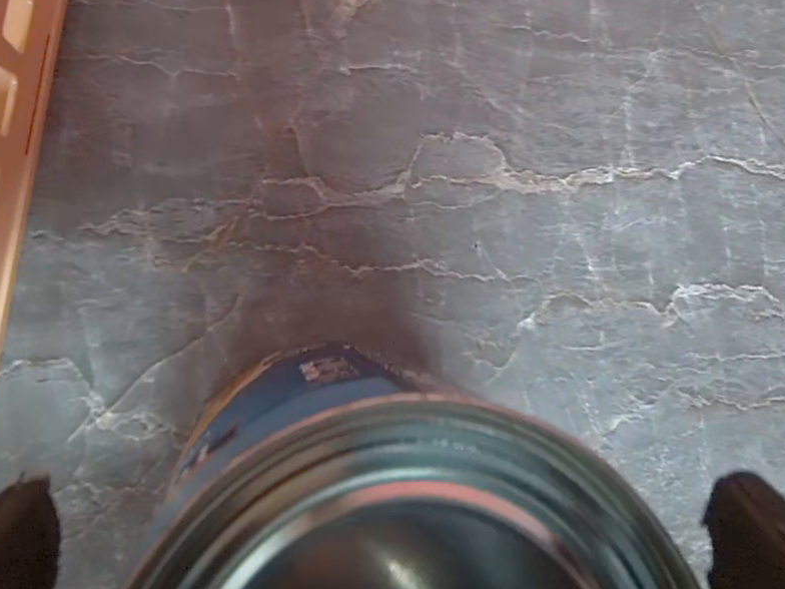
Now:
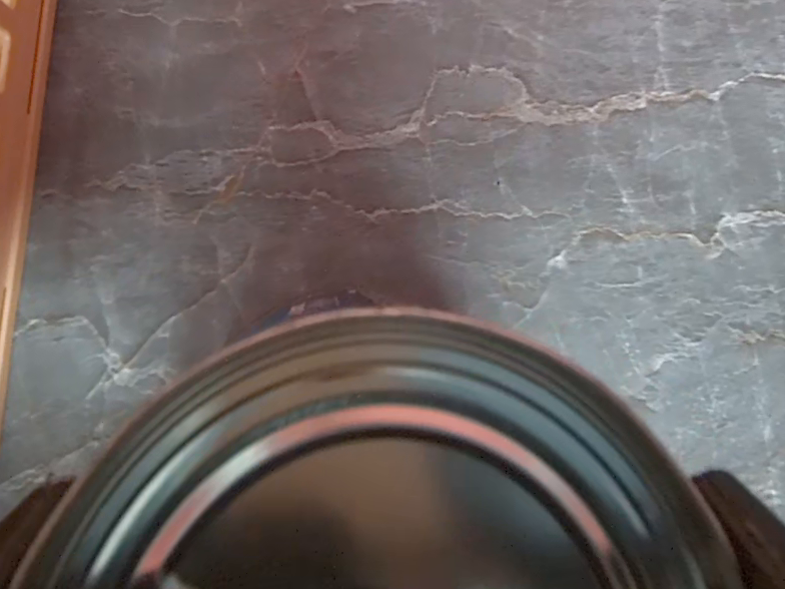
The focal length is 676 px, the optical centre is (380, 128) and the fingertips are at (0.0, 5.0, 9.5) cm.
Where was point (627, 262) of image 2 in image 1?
[590, 327]
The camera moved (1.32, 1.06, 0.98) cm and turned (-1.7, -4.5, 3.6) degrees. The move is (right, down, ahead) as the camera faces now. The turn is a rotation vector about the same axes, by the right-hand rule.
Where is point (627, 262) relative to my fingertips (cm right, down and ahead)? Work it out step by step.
Match in image 1: (590, 327)
Lens distortion: small
Without the rotation = (590, 327) rotated by (1.7, 4.5, -3.6) degrees = (660, 295)
Parallax in x = 660 − 627 = 33 px
Pixels from centre = 660 − 380 = 280 px
Depth = (focal length × move right − pixels from centre × move ahead) / parallax = (676 × 1.32 − 280 × 0.98) / 33 = (892.32 − 274.4) / 33 = 617.92 / 33 = 18.7 cm
Right of the camera ≈ 6.8 cm
Down from the camera ≈ 3.5 cm
From the fingertips = (right, down, depth) − fingertips = (6.8, 3.5, 18.7) − (0.0, 5.0, 9.5) = (6.8, -1.5, 9.2) cm
Would closing now pinch that exact spot? no
